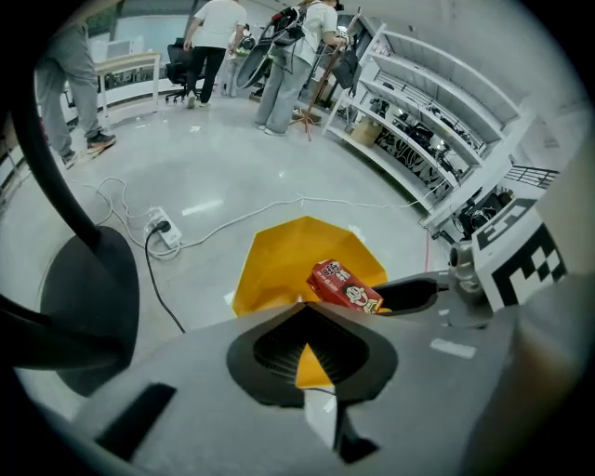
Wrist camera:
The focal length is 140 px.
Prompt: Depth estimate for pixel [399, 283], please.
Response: roughly 150 mm

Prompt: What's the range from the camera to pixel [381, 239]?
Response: roughly 793 mm

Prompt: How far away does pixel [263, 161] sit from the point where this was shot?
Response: roughly 821 mm

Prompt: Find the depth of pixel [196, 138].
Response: roughly 742 mm

